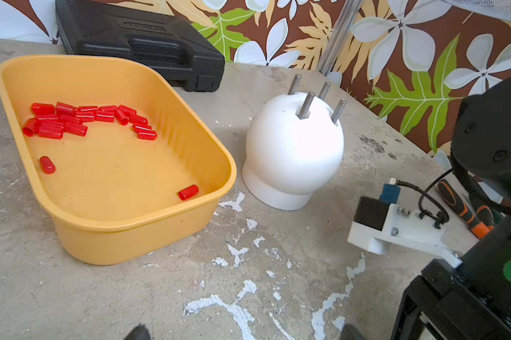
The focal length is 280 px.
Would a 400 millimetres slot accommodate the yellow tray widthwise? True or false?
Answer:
True.
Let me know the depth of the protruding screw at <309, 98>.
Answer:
Around 285 millimetres.
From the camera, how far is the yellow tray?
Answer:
Around 273 millimetres.
